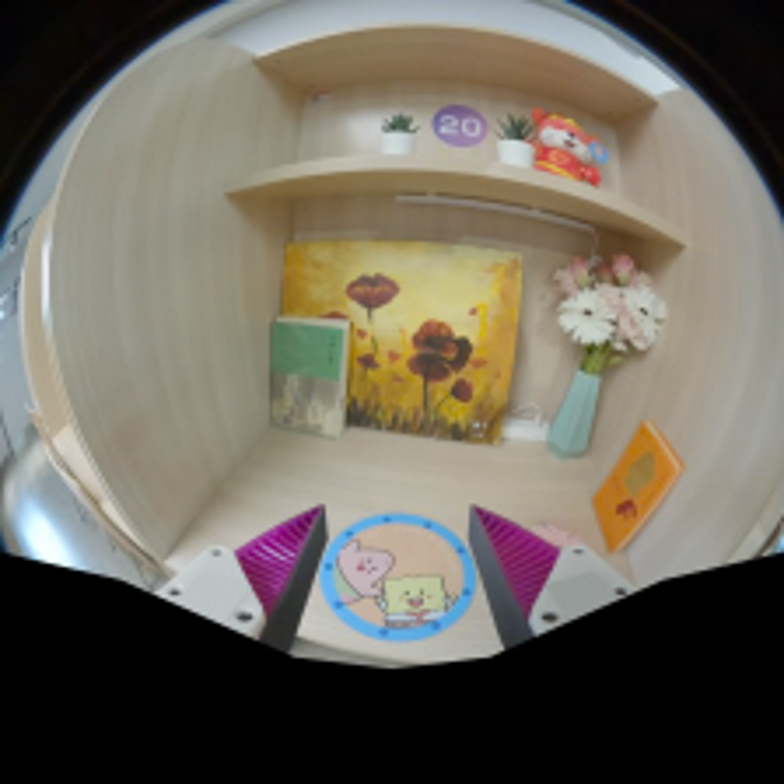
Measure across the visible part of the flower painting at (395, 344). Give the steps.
True size ≈ 38.5 cm
Endpoints: (387, 429), (406, 244)
Size in the image = √((406 - 387)² + (429 - 244)²) = 186 px
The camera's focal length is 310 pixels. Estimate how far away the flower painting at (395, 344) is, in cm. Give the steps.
Depth = focal length × true size / size in the image = 310 × 38.5 / 186 = 64.2 cm
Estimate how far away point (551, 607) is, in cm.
6.2
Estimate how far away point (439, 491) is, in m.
0.519
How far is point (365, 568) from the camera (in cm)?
37.7
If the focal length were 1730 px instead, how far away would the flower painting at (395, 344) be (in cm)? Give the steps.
Depth = focal length × true size / size in the image = 1730 × 38.5 / 186 = 358.1 cm
